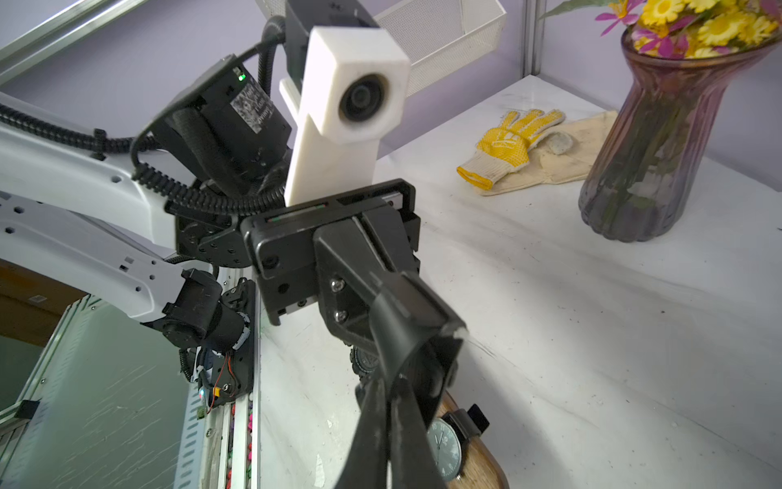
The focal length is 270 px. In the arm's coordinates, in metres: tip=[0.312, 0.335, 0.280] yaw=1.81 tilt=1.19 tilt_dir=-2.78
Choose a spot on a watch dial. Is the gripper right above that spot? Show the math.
Watch dial: pixel (444, 442)
Where the gripper would land: (447, 449)
Error right in the picture ≈ -0.002 m
Error up in the picture ≈ 0.005 m
Picture right, in the arm's axes = (cos(yaw), sin(yaw)) = (cos(1.81), sin(1.81)) = (-0.237, 0.972)
Picture up, in the arm's axes = (-sin(yaw), cos(yaw)) = (-0.972, -0.237)
Move = error right × picture right + error up × picture up = -0.002 × (-0.237, 0.972) + 0.005 × (-0.972, -0.237) = (-0.004, -0.003) m
Target = tip + move = (0.312, 0.335) + (-0.004, -0.003) = (0.308, 0.332) m
Length of the move = √((-0.004)² + (-0.003)²) = 0.005 m
Lined up (within 0.02 m)? 0.005 < 0.02, so yes
